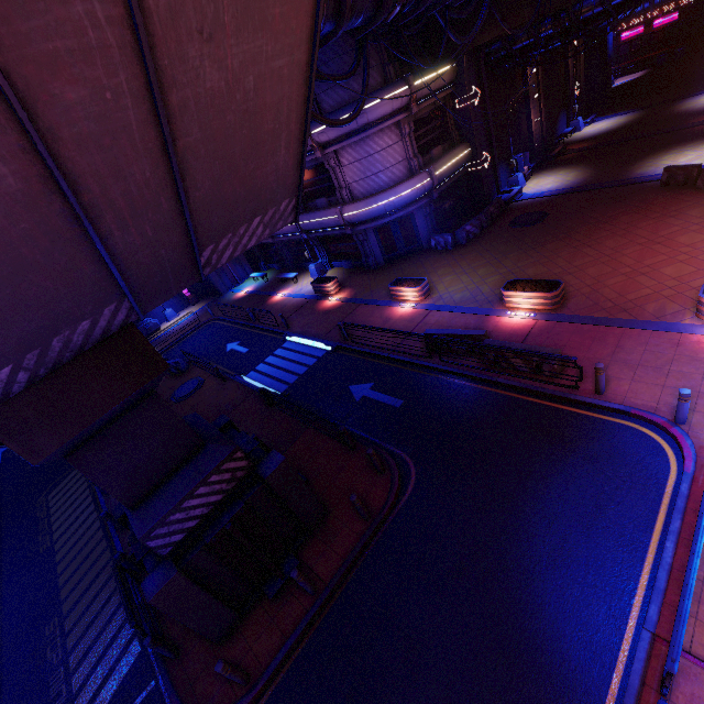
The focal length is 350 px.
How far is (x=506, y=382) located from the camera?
11.9m

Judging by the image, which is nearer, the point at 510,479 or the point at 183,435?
the point at 183,435

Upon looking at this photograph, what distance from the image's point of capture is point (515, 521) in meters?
8.60

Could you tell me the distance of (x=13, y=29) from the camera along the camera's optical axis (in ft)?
10.1

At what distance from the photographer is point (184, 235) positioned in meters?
6.30

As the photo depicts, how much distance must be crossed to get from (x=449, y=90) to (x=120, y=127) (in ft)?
76.5

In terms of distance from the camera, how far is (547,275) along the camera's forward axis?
52.4 feet

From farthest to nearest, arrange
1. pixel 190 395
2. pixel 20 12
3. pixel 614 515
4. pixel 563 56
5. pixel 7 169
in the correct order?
1. pixel 563 56
2. pixel 190 395
3. pixel 614 515
4. pixel 7 169
5. pixel 20 12

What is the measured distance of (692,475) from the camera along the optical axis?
25.6ft

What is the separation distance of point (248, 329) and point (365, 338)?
36.3ft

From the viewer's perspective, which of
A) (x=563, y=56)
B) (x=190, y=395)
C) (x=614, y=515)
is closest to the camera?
(x=614, y=515)

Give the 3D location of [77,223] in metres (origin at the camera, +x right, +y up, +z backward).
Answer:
(-3.65, 1.70, -4.68)

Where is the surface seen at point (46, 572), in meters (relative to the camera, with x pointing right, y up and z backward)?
(-11.63, -8.40, -13.41)

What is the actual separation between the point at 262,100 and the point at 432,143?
2046cm

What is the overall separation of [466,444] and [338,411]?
5414 mm

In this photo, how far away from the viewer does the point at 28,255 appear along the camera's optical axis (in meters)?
4.46

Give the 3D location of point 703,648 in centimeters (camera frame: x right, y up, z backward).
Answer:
(582, -491, -583)

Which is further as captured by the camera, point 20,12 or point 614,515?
point 614,515

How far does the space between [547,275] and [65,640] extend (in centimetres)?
2212

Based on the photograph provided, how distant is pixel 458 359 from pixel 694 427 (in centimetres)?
688

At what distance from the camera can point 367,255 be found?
24.4 meters

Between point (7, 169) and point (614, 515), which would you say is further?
point (614, 515)

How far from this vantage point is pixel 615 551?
7.42m
